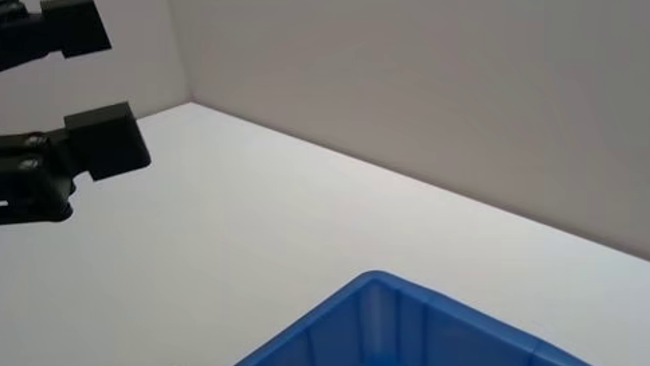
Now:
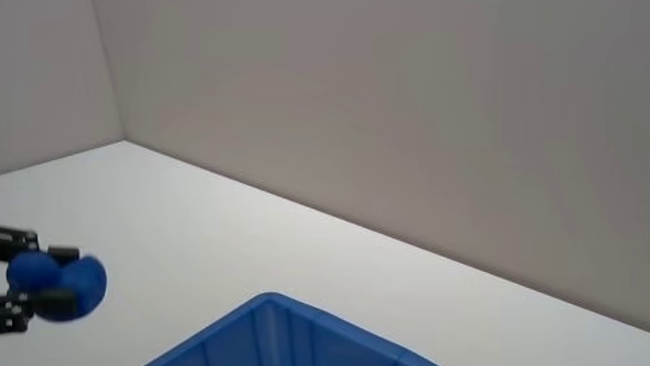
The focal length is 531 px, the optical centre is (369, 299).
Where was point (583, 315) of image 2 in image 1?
out of view
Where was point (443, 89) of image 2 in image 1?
[562, 32]
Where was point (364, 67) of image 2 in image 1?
[465, 11]
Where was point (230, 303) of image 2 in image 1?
[319, 279]
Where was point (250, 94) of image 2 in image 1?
[329, 49]
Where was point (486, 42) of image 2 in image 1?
out of view
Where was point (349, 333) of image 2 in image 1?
[473, 319]
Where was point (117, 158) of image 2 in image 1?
[187, 123]
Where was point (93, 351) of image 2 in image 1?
[180, 332]
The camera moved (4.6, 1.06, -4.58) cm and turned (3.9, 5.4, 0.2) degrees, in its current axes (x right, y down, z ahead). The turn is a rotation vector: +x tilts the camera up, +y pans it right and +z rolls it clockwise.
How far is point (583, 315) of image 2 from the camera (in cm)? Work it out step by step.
In image 1: out of view, so can't triangulate
Depth ≈ 51.0 cm
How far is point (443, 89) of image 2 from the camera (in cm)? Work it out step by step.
In image 1: (562, 32)
Lens distortion: small
Without the rotation = (562, 32) rotated by (-3.9, -5.4, -0.2) degrees = (501, 82)
Shift in x = 501 - 443 = 58 px
Pixels from centre = 501 - 369 = 132 px
Depth = (focal length * move right - pixels from centre * move ahead) / shift = (531 * 4.6 - 132 * (-4.58)) / 58 = (2442.6 - (-604.56)) / 58 = 3047.16 / 58 = 52.5 cm
